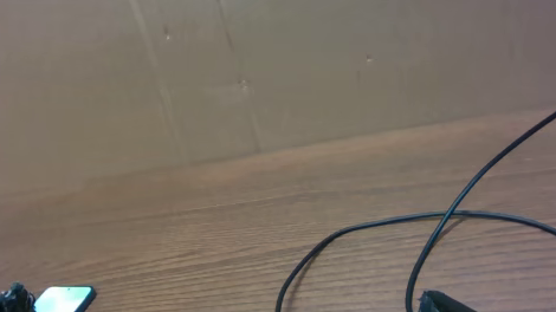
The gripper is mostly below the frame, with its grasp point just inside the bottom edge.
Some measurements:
| the phone located at <63, 301> side relative to gripper (left/right) | Left |
| TCP to the phone located at <63, 301> along tool axis | 25.3 cm |
